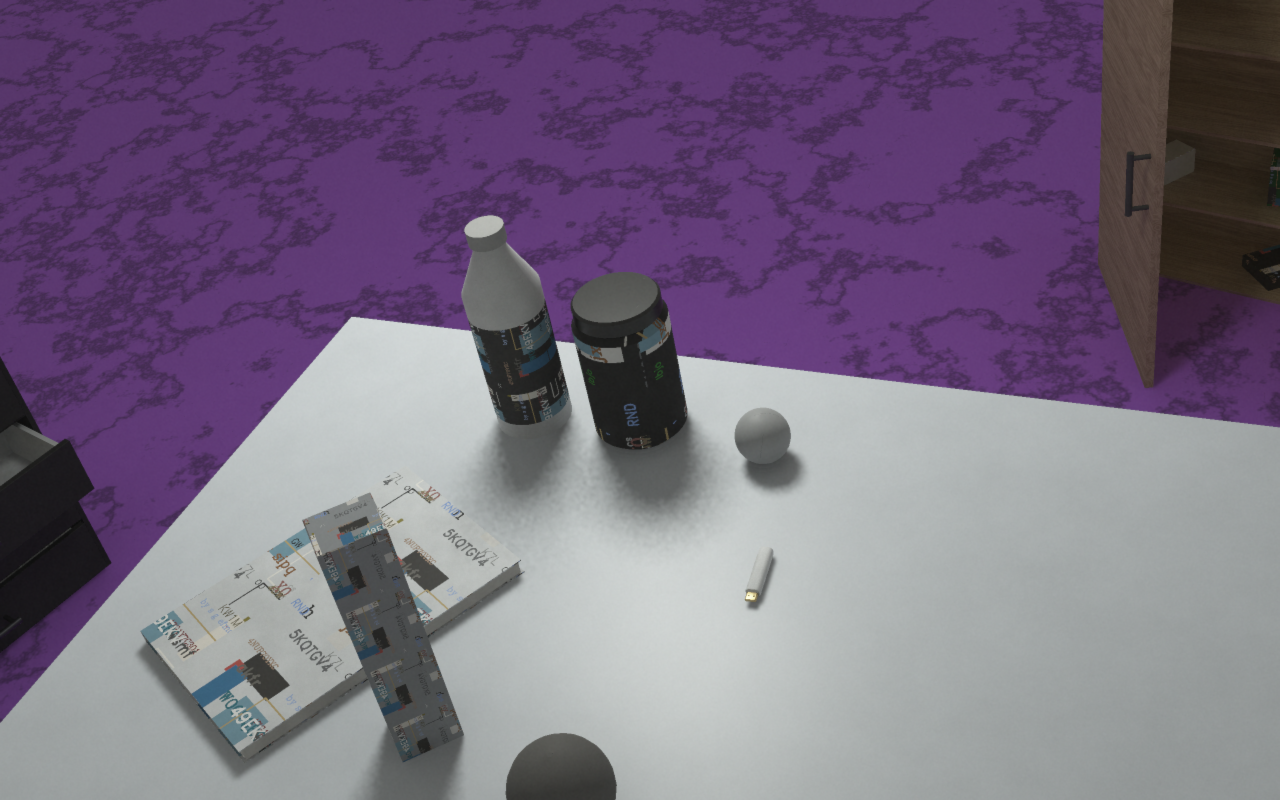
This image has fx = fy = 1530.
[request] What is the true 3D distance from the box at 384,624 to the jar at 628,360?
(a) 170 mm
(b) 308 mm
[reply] b
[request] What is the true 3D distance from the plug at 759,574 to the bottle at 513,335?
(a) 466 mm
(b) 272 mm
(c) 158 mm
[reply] b
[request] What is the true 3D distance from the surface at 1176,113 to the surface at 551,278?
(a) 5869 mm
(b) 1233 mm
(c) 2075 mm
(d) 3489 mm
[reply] b
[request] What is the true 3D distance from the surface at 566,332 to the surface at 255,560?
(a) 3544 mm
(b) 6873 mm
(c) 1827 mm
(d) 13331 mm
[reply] c
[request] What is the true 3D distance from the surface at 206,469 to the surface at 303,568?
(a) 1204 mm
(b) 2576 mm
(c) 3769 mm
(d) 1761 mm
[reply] d
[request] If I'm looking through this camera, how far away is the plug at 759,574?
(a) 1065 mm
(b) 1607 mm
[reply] a
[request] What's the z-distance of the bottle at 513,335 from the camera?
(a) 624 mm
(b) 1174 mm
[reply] b
